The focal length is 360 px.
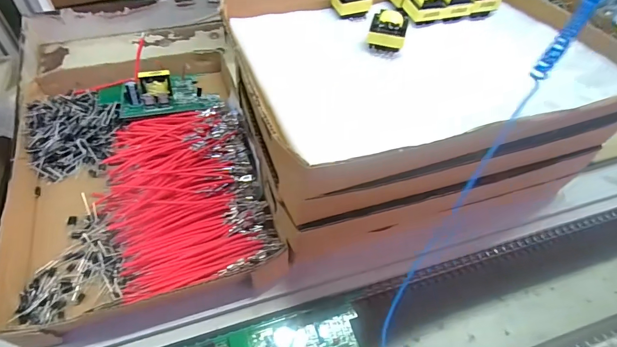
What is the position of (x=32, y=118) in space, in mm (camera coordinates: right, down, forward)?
(-302, -60, 380)

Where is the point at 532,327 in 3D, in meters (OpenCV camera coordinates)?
(0.254, 0.176, 0.425)

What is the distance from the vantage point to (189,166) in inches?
13.67

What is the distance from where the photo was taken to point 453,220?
1.186 ft

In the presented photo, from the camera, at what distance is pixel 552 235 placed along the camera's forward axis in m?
0.385

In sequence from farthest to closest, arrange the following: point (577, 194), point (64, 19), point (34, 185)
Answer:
point (64, 19) → point (577, 194) → point (34, 185)

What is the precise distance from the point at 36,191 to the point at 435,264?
0.403 metres

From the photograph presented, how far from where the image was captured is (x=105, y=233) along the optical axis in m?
0.329

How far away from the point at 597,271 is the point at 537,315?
0.350 feet

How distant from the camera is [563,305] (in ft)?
1.456

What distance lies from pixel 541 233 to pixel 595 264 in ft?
0.521

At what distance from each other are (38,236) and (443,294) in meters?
0.430

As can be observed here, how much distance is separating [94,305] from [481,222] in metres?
0.366

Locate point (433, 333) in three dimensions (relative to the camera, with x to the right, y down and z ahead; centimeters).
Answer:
(13.9, 17.9, 41.1)

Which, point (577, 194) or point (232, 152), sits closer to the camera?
point (232, 152)

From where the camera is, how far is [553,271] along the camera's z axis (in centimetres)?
45.5

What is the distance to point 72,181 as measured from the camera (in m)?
0.366

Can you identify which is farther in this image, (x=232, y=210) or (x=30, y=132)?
(x=30, y=132)

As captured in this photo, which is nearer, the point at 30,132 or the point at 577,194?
the point at 30,132

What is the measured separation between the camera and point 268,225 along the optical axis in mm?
326

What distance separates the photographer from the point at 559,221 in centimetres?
38.5

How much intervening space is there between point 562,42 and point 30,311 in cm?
43.9

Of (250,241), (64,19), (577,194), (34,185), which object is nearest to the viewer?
(250,241)
